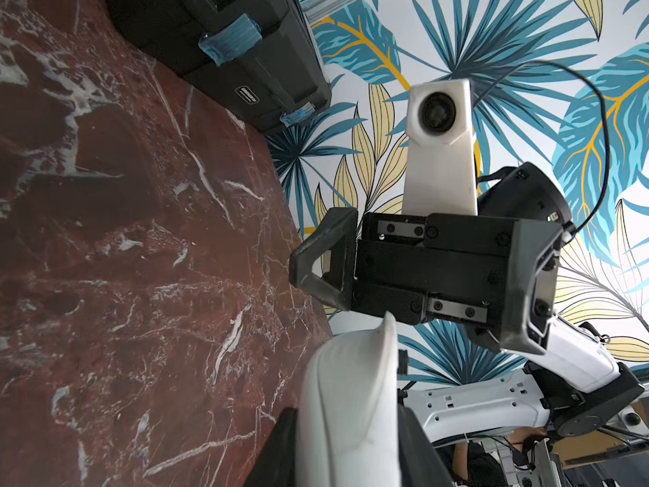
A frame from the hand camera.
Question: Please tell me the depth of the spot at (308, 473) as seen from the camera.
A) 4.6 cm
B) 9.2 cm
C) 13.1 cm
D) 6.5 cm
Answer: D)

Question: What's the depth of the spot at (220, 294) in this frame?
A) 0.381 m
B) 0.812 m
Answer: A)

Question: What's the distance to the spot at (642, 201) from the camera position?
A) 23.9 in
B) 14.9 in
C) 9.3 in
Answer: A)

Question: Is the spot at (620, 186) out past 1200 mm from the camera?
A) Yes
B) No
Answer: B)

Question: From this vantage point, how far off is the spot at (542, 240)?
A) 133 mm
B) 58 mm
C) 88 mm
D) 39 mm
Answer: A)

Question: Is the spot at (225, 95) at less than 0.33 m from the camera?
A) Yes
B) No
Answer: B)

